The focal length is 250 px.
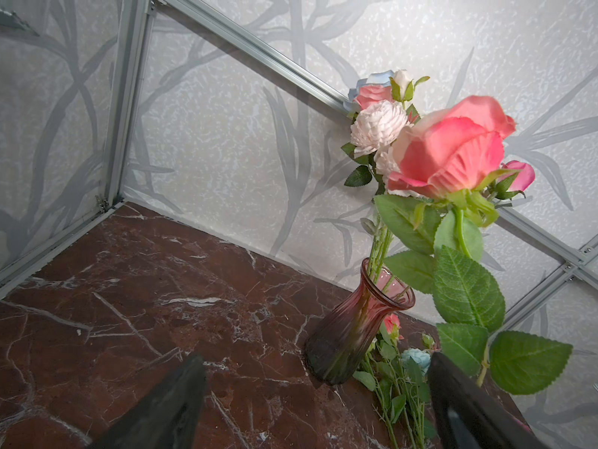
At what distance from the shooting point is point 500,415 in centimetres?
6.0

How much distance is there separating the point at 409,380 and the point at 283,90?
0.63m

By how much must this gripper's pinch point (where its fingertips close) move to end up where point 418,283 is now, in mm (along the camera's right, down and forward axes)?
(93, -5, 107)

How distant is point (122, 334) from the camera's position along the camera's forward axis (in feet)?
1.25

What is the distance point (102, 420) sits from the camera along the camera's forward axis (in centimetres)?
30.3

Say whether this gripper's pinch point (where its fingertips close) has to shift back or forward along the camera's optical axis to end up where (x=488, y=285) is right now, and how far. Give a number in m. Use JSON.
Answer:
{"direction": "forward", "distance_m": 0.072}

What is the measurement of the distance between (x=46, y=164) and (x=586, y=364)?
49.44 inches

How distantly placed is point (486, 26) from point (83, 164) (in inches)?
31.78

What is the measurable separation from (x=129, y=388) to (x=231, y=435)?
0.468 feet

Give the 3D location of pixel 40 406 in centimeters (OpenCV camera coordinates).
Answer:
(-27.7, 18.3, 29.2)

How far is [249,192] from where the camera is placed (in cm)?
62.2

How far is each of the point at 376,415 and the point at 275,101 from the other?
23.82 inches

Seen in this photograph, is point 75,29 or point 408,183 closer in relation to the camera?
point 408,183

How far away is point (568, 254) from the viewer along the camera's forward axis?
666 millimetres

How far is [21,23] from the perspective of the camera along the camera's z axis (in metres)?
0.31

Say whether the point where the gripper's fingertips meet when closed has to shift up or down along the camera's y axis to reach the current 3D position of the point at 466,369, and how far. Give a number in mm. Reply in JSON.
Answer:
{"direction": "down", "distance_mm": 36}

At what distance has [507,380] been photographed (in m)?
0.15

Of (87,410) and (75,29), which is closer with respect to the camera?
(87,410)

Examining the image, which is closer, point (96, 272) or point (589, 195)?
point (96, 272)

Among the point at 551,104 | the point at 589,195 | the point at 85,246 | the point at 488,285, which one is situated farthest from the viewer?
the point at 589,195

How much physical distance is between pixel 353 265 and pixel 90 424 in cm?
59.0

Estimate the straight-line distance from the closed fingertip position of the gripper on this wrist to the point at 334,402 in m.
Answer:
0.43

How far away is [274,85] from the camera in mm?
513

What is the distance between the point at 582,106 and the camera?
0.52 metres

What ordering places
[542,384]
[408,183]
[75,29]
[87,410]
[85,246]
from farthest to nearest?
[85,246] → [75,29] → [87,410] → [408,183] → [542,384]

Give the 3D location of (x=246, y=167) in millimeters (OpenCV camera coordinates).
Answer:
(-120, -124, 595)

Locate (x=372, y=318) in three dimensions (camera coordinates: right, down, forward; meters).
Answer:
(0.120, 0.143, 0.401)
